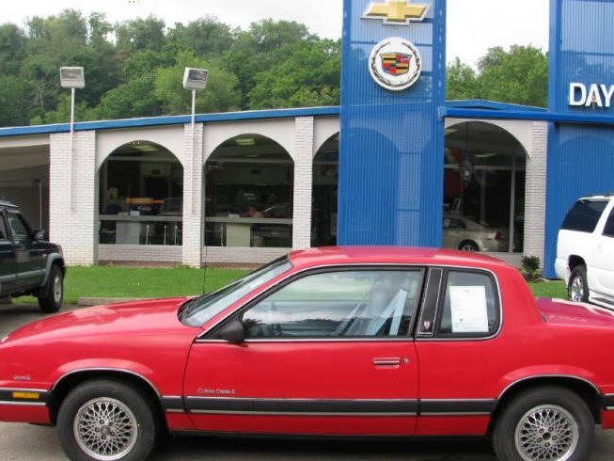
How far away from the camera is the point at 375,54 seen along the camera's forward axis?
15910mm

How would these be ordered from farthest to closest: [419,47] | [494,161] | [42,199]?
[42,199] → [494,161] → [419,47]

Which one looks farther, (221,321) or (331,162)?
(331,162)

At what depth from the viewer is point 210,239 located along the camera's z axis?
19725mm

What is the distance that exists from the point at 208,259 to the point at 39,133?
532 centimetres

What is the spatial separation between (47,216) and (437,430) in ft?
77.2

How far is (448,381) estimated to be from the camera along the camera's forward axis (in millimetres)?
4570

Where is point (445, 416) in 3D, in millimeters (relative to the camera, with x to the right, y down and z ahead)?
(888, 1193, 4584)

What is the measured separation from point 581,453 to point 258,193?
16549mm

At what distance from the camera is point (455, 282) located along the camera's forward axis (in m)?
4.81

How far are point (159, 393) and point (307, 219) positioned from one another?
1317 centimetres

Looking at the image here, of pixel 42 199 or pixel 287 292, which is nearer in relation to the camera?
pixel 287 292

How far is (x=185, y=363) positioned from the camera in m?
4.59

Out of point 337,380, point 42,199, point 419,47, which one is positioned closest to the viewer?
point 337,380

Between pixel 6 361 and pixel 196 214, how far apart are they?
13.1 meters

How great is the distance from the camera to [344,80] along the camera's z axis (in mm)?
16009

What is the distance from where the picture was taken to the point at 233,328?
457 cm

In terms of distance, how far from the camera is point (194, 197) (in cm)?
1772

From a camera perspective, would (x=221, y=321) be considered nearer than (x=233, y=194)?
Yes

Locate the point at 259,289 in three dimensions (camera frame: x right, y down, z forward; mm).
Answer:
(-312, 390, 4760)

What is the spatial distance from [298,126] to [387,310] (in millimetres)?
13172

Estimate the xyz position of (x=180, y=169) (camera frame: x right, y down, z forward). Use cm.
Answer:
(-364, -174, 2061)

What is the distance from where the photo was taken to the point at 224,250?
1975 cm
